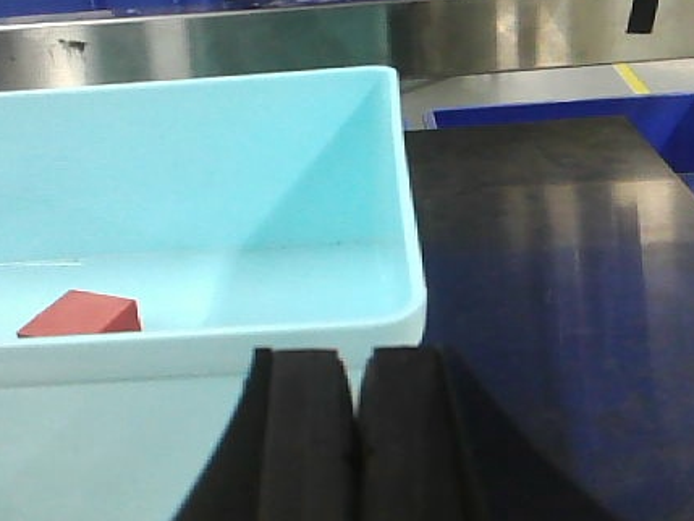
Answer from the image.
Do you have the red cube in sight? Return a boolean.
true
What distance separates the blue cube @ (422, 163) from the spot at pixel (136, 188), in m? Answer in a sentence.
No blue cube in view, so I can't say.
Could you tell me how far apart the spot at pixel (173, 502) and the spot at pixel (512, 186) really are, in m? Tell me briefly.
roughly 0.333 meters
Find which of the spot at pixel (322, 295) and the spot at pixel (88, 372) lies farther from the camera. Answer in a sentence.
I think the spot at pixel (322, 295).
